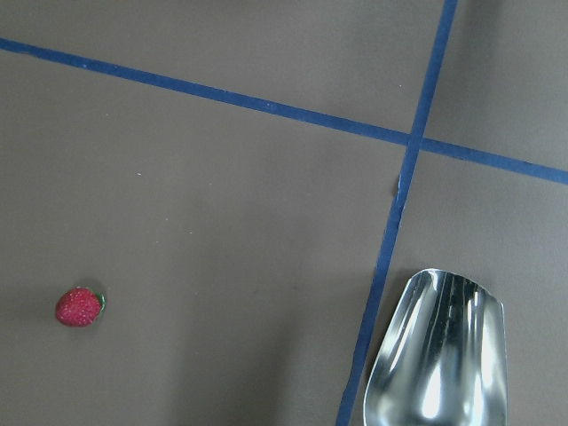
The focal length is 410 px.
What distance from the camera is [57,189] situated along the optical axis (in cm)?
35.1

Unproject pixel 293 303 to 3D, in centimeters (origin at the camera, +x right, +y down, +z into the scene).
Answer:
(0.7, 7.3, 32.9)

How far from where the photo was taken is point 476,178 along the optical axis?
1.060 ft

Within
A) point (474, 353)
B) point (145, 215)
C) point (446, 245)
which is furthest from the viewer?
point (145, 215)

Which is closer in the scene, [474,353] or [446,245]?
[474,353]

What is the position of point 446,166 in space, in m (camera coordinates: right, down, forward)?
(0.128, -0.036, 0.325)

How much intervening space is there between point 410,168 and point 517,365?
0.566 feet

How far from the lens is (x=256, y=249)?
0.33 metres

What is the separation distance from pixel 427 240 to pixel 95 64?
12.42 inches

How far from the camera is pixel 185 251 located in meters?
0.34

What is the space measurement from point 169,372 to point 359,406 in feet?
0.51

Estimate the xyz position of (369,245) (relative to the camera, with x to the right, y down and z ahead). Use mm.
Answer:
(67, 27, 327)

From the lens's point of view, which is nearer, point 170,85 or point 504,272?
point 504,272

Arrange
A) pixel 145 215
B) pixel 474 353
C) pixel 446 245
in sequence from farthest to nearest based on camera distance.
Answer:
pixel 145 215, pixel 446 245, pixel 474 353

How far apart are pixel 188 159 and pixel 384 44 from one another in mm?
187

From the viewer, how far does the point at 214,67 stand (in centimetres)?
34.5

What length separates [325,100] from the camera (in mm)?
336

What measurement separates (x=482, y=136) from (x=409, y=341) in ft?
0.56

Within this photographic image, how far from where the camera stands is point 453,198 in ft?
1.06

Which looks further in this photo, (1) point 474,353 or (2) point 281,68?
(2) point 281,68

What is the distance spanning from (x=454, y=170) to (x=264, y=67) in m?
0.17

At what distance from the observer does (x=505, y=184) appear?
321mm

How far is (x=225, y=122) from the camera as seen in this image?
34.2 cm
